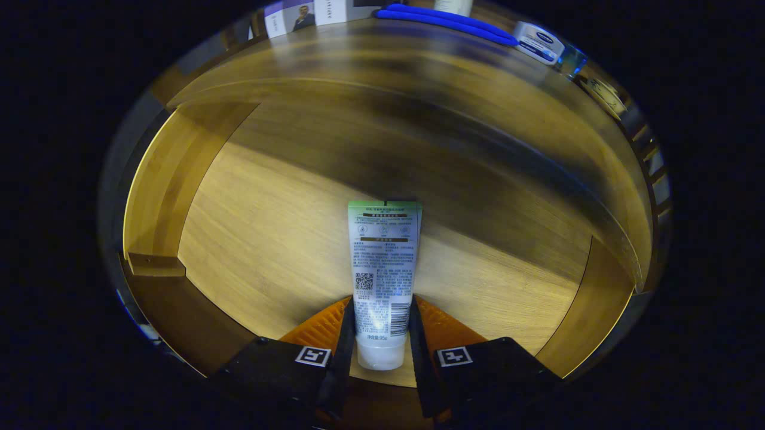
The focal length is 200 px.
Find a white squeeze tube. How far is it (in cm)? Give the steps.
Location: (382, 275)
Opposite edges: (353, 285), (413, 285)
Span in the image = 413 - 353 = 60 px
Real span ~ 4.2 cm
Depth = focal length * real span / span in the image = 200 * 4.2 / 60 = 14.0 cm
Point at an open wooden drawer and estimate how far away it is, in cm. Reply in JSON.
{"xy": [251, 239], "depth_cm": 14.4}
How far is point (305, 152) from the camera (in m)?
0.155
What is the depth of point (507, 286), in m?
0.143
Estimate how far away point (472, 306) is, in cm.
14.0
